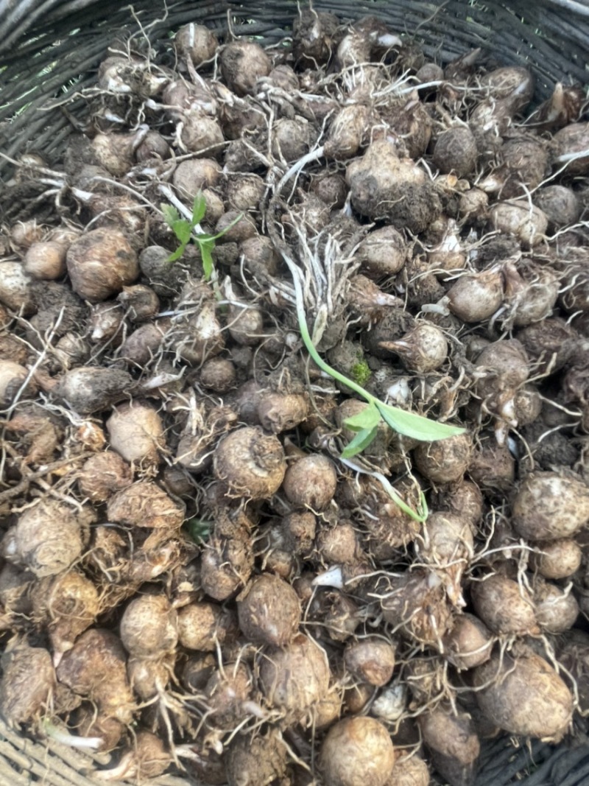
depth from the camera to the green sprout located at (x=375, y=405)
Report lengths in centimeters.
28.4 cm
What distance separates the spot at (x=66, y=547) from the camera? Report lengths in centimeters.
28.8 cm
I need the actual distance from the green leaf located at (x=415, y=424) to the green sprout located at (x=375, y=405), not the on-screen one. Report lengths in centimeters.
2.1 cm
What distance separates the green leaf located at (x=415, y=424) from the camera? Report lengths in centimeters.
27.0 cm
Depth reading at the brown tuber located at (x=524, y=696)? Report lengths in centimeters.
29.0 cm
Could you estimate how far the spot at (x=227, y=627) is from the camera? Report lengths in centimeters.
30.9 cm
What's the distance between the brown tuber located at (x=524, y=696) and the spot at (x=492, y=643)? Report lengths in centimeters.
2.4 cm
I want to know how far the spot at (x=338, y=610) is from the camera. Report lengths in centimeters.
30.7 cm
